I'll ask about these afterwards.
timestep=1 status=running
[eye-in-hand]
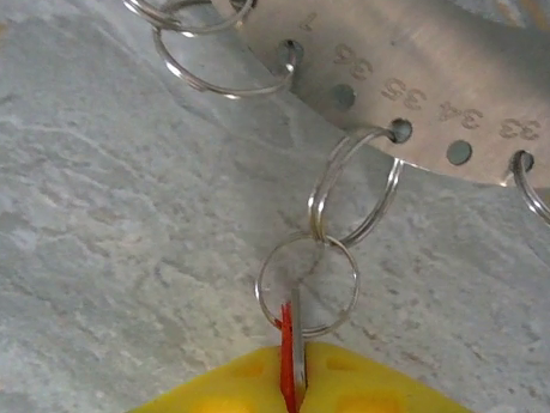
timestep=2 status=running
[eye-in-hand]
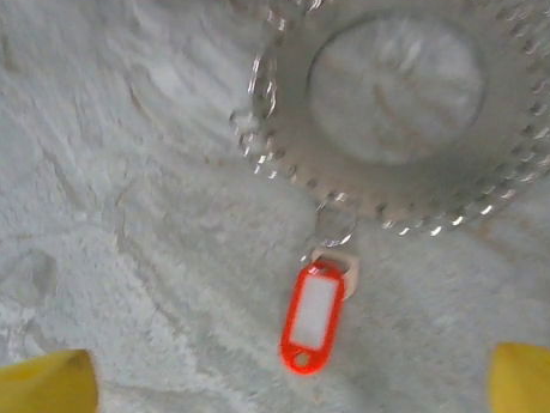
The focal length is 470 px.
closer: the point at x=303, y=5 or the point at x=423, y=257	The point at x=423, y=257.
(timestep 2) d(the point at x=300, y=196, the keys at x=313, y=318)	5.8 centimeters.
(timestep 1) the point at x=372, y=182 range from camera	9.0 centimeters.
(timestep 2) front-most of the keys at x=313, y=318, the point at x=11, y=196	The keys at x=313, y=318.
